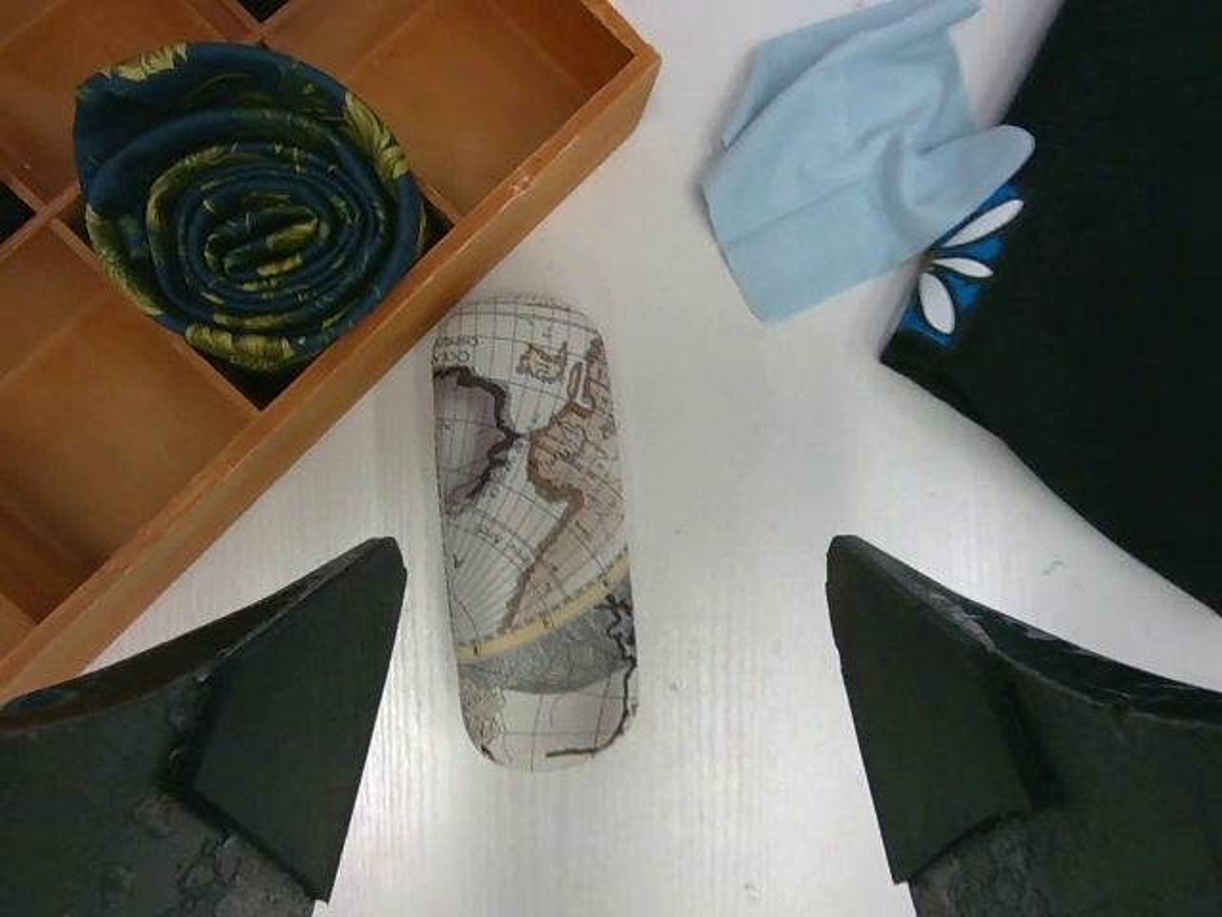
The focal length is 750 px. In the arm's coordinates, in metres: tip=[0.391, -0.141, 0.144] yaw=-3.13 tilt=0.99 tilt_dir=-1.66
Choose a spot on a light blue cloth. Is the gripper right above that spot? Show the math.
Light blue cloth: at (860, 157)
Where the gripper would land: (570, 546)
Error right in the image ≈ 0.118 m
Error up in the image ≈ 0.154 m
Image right, in the arm's axes = (cos(yaw), sin(yaw)) = (cos(-3.13), sin(-3.13)) = (-1.000, -0.012)
Image up, in the arm's axes = (-sin(yaw), cos(yaw)) = (0.012, -1.000)
Move = error right * image right + error up * image up = 0.118 * (-1.000, -0.012) + 0.154 * (0.012, -1.000) = (-0.116, -0.155) m
Goal = tip + move = (0.391, -0.141) + (-0.116, -0.155) = (0.275, -0.296) m
Length of the move = sqrt((-0.116)^2 + (-0.155)^2) = 0.194 m
Lined up (within 0.02 m)? 0.194 >= 0.02, so no
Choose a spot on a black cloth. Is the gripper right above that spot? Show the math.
Black cloth: at (1079, 352)
Where the gripper would land: (570, 546)
Error right in the image ≈ 0.198 m
Error up in the image ≈ 0.073 m
Image right, in the arm's axes = (cos(yaw), sin(yaw)) = (cos(-3.13), sin(-3.13)) = (-1.000, -0.012)
Image up, in the arm's axes = (-sin(yaw), cos(yaw)) = (0.012, -1.000)
Move = error right * image right + error up * image up = 0.198 * (-1.000, -0.012) + 0.073 * (0.012, -1.000) = (-0.197, -0.075) m
Goal = tip + move = (0.391, -0.141) + (-0.197, -0.075) = (0.194, -0.216) m
Length of the move = sqrt((-0.197)^2 + (-0.075)^2) = 0.211 m
Lined up (within 0.02 m)? 0.211 >= 0.02, so no
